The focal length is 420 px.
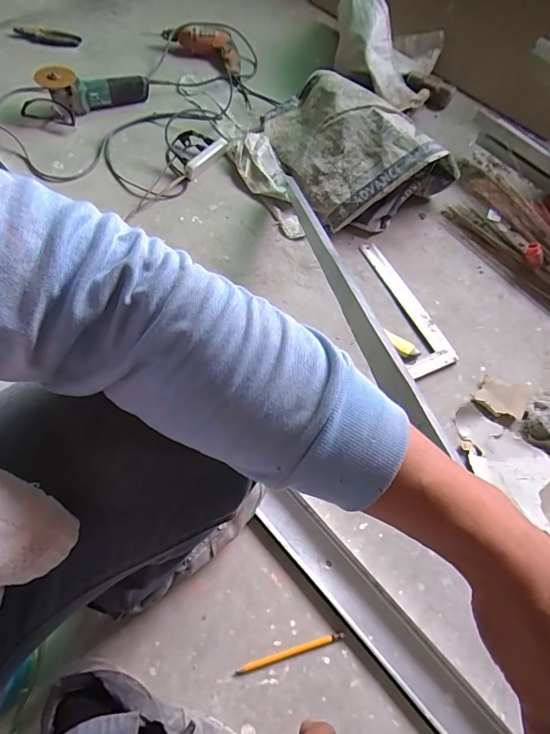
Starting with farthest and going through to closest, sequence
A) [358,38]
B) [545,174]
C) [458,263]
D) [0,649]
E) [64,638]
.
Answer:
[358,38] → [545,174] → [458,263] → [64,638] → [0,649]

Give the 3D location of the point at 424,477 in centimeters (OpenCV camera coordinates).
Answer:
(7.6, 5.6, 21.0)

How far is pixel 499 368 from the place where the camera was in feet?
2.794

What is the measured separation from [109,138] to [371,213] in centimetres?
72.0

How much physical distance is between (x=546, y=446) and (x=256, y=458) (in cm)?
75.9

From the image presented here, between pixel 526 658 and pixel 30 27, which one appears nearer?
pixel 526 658

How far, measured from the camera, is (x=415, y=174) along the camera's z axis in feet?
3.131

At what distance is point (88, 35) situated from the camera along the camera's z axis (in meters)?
1.329

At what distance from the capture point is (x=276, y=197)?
40.38 inches

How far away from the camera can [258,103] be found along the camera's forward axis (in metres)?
1.194

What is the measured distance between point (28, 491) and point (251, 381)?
0.470ft

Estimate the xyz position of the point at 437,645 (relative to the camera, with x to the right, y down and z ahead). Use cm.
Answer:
(23.9, 41.0, 61.4)

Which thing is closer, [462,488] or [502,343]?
[462,488]

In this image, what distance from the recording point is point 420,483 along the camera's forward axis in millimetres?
208

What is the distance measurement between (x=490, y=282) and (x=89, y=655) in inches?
41.10

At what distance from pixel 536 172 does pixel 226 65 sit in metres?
0.941

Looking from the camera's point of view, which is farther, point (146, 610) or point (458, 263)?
point (458, 263)

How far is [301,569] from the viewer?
66.1 centimetres

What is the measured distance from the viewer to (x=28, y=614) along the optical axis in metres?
0.296

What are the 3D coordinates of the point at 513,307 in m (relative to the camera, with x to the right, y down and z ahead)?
(0.534, -0.133, 0.932)

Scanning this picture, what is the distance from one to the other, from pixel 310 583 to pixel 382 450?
1.738ft

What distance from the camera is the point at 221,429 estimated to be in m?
0.209

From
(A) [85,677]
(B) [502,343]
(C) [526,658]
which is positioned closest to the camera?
(C) [526,658]
